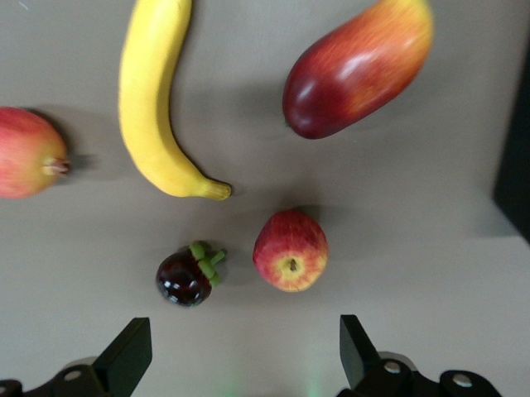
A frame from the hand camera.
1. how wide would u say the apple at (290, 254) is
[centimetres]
7.0 centimetres
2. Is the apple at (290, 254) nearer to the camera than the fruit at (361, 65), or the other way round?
The fruit
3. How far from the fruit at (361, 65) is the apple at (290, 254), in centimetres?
16.2 centimetres
